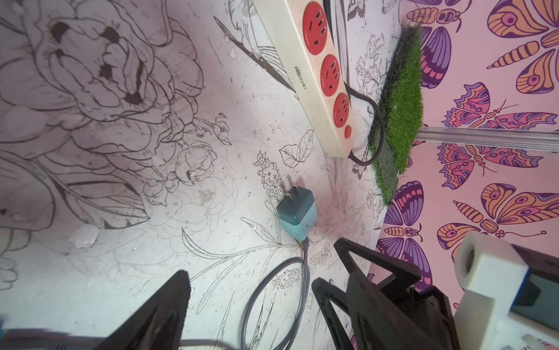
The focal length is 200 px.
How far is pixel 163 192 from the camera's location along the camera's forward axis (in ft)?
0.431

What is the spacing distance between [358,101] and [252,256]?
11.50 inches

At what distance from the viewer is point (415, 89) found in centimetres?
50.5

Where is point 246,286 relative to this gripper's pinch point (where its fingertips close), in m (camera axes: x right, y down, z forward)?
(-0.025, 0.064, 0.113)

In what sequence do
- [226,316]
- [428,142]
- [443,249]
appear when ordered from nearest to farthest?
[226,316] < [443,249] < [428,142]

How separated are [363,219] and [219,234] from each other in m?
0.414

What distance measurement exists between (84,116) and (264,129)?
126mm

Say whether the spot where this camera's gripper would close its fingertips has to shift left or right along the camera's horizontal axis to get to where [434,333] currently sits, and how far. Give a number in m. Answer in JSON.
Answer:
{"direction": "right", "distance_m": 0.123}

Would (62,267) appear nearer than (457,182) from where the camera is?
Yes

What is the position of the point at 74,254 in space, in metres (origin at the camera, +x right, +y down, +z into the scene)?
(-0.104, 0.041, 0.104)

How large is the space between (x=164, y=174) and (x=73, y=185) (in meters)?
0.043

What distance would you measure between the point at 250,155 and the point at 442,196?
72.3 centimetres

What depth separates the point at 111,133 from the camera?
107mm

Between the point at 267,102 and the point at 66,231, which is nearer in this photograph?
the point at 66,231

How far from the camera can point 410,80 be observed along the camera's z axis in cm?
45.1

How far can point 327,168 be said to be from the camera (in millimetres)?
293

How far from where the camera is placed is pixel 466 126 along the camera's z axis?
0.622m

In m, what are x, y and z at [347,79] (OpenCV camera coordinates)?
(0.115, -0.129, 0.293)

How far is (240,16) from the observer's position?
0.149m

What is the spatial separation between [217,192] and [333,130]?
149 mm

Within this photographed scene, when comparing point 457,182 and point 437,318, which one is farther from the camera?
point 457,182

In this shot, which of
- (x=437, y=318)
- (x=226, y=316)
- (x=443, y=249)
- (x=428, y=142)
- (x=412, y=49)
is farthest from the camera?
(x=428, y=142)

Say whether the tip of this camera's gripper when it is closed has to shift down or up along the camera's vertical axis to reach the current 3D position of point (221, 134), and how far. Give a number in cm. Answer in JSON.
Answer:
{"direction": "up", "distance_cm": 7.8}

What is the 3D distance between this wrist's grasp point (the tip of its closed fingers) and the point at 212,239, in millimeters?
87

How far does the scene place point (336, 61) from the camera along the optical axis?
0.654 feet

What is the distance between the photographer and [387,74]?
0.419 m

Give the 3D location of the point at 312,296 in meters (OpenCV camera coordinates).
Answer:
(0.073, 0.200, 0.337)
